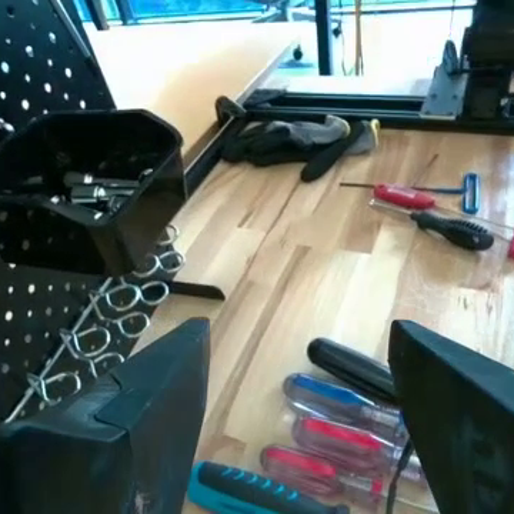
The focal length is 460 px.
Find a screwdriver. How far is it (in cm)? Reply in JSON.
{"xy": [467, 234], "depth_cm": 50.4}
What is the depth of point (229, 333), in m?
0.483
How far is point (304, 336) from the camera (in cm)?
46.3
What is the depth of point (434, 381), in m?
0.082
